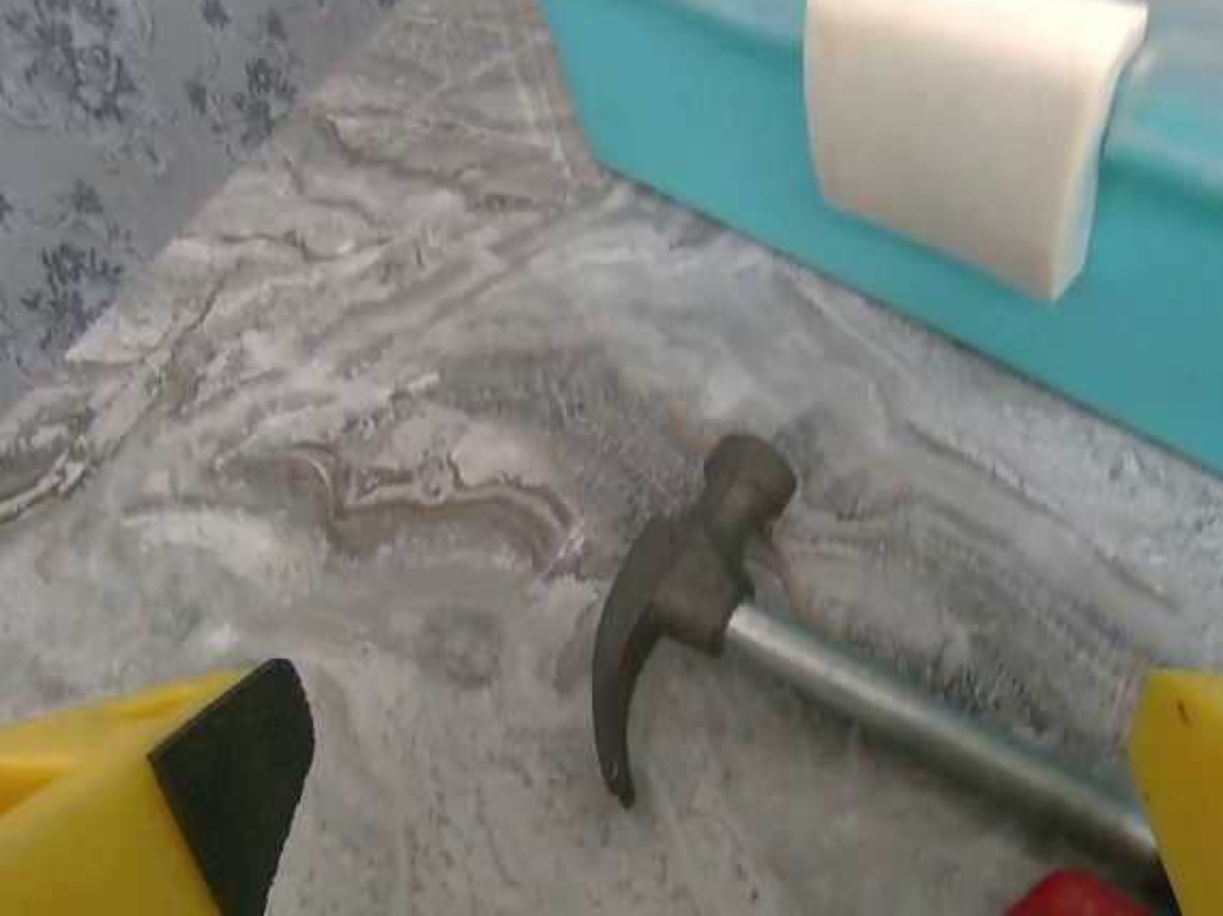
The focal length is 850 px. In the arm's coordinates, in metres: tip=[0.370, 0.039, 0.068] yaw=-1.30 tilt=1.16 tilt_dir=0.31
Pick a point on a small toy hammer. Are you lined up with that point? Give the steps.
Small toy hammer: at (687, 595)
Where the gripper would land, going straight down: (743, 836)
Offset right in the image ~ -0.007 m
Offset up in the image ~ 0.033 m
Image right, in the arm's axes = (cos(yaw), sin(yaw)) = (cos(-1.30), sin(-1.30)) = (0.267, -0.964)
Image up, in the arm's axes = (-sin(yaw), cos(yaw)) = (0.964, 0.267)
Move = offset right * image right + offset up * image up = -0.007 * (0.267, -0.964) + 0.033 * (0.964, 0.267) = (0.030, 0.016) m
Goal = tip + move = (0.370, 0.039) + (0.030, 0.016) = (0.400, 0.055) m
Distance to move = sqrt(0.030**2 + 0.016**2) = 0.034 m
Lined up (within 0.02 m)? 0.034 >= 0.02, so no
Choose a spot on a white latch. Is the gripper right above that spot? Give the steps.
White latch: at (966, 101)
Where the gripper would land, going straight down: (743, 836)
Offset right in the image ~ 0.042 m
Offset up in the image ~ 0.083 m
Image right, in the arm's axes = (cos(yaw), sin(yaw)) = (cos(-1.30), sin(-1.30)) = (0.267, -0.964)
Image up, in the arm's axes = (-sin(yaw), cos(yaw)) = (0.964, 0.267)
Move = offset right * image right + offset up * image up = 0.042 * (0.267, -0.964) + 0.083 * (0.964, 0.267) = (0.091, -0.018) m
Goal = tip + move = (0.370, 0.039) + (0.091, -0.018) = (0.461, 0.021) m
Distance to move = sqrt(0.091**2 + (-0.018)**2) = 0.093 m
Lined up (within 0.02 m)? 0.093 >= 0.02, so no
